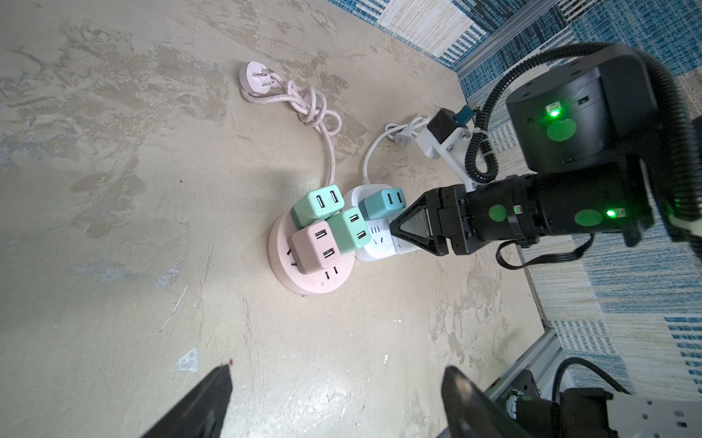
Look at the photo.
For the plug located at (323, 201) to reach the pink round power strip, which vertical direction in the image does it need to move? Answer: down
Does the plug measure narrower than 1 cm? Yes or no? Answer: no
